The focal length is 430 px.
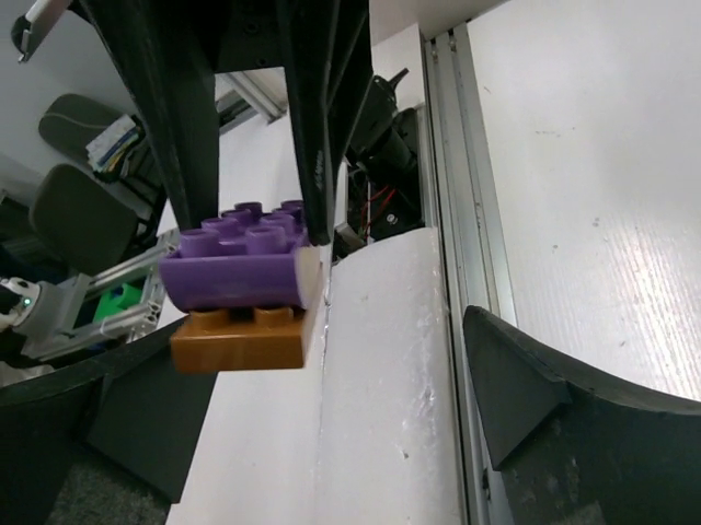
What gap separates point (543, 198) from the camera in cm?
42.7

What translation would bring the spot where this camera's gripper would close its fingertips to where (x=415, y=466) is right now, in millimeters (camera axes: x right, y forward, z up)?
(54, 222, -161)

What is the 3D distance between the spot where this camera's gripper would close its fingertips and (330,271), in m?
0.40

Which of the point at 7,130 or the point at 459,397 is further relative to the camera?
the point at 7,130

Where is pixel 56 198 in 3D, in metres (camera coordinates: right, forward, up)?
(-1.206, 1.688, 0.243)

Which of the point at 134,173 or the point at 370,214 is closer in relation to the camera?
the point at 370,214

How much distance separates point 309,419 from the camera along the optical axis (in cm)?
46.3

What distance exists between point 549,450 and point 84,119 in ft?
9.95

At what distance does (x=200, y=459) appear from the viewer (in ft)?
1.73

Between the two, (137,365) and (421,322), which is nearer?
(137,365)

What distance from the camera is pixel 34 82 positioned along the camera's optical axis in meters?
2.34

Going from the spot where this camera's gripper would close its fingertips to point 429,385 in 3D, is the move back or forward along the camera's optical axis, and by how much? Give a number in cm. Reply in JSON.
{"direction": "forward", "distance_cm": 24.8}

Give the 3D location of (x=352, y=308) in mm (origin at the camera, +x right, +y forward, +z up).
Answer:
(-9, 494, -57)

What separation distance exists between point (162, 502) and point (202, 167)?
9.0 cm

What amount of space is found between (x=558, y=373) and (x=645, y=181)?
1.223 ft

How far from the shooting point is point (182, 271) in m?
0.10

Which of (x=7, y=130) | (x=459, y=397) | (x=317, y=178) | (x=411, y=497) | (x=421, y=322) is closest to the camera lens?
(x=317, y=178)

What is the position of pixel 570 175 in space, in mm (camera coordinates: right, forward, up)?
(207, 422, 83)

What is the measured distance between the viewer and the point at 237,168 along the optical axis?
802 millimetres

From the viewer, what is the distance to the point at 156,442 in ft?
0.32

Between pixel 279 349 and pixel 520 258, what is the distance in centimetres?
35.6

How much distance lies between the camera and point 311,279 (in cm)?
11.6

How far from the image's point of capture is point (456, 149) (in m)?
0.53

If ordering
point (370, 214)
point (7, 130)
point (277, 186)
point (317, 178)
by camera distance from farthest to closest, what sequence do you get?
point (7, 130) > point (277, 186) > point (370, 214) > point (317, 178)

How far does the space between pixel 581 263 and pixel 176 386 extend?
362 mm

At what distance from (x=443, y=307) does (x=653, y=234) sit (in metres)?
0.19

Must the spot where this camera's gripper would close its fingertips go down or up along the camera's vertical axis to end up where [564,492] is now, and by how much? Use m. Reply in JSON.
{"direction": "down", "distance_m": 0.022}
